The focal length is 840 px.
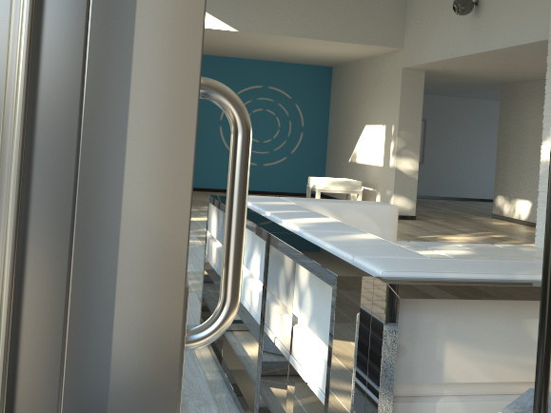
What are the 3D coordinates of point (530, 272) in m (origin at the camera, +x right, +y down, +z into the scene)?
(0.60, 0.16, 1.98)

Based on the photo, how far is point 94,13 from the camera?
2.17 ft

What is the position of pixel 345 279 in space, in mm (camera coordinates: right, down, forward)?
(153, 157, 1841)

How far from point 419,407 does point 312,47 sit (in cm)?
971

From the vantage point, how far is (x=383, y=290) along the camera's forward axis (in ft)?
5.86

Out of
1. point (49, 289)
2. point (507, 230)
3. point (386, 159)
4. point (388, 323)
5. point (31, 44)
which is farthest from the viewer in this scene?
point (386, 159)

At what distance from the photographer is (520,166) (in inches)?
448

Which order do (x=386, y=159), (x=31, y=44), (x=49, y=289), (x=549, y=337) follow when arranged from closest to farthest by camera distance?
(x=31, y=44)
(x=49, y=289)
(x=549, y=337)
(x=386, y=159)

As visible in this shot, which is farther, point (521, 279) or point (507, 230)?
point (507, 230)

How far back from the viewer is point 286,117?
13913 mm

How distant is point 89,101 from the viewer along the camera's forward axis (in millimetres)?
668

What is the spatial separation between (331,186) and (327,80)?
134 inches

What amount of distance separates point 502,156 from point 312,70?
145 inches

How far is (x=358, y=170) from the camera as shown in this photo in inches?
485

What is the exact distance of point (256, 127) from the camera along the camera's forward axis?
45.4 ft

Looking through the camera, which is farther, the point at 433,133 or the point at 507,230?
the point at 433,133

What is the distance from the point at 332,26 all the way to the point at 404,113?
1.46 m

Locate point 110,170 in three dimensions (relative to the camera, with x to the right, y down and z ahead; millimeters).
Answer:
(-128, -29, 675)

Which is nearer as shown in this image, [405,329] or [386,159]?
[405,329]

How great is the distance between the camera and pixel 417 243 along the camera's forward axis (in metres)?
5.54

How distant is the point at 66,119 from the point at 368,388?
133 cm

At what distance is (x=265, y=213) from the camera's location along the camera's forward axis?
127 inches

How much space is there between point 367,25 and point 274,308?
8.42m
